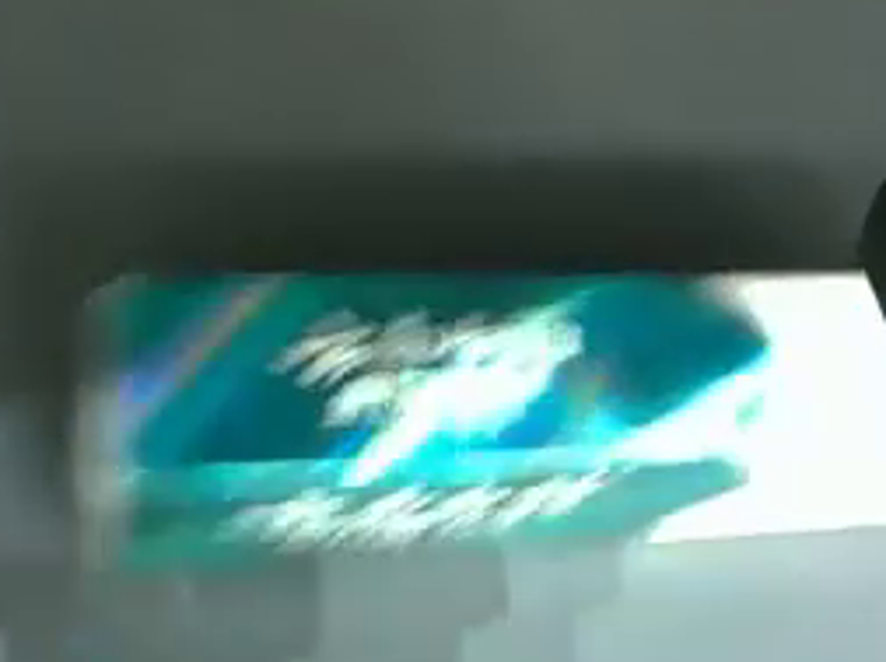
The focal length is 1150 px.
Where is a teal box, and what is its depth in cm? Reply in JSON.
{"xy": [323, 411], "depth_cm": 19.6}
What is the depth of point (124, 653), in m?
0.224
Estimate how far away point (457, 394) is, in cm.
20.0
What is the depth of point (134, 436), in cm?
18.9
